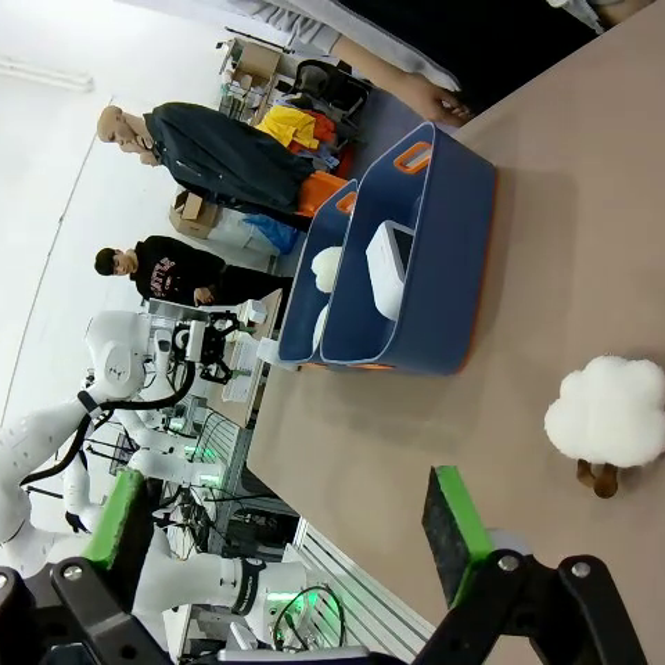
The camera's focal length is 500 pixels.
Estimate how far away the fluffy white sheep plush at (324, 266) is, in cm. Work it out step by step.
True size: about 6.3 cm
Edges: (319, 290), (329, 248)
Apparent size = sqrt((329 - 319)^2 + (290 - 248)^2) = 43 px
Depth = focal length * true size / apparent size = 500 * 6.3 / 43 = 73.3 cm
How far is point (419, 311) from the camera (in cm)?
46.8
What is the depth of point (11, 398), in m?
3.722
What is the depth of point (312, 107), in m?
3.804
